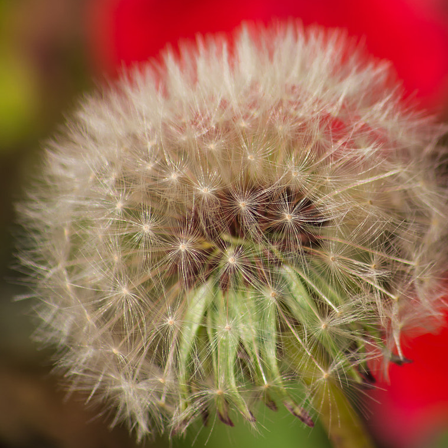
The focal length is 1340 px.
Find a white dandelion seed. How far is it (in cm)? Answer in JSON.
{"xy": [240, 227], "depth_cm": 11.6}
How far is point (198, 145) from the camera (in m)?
0.120
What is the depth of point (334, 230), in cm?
11.8
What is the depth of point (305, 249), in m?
0.116
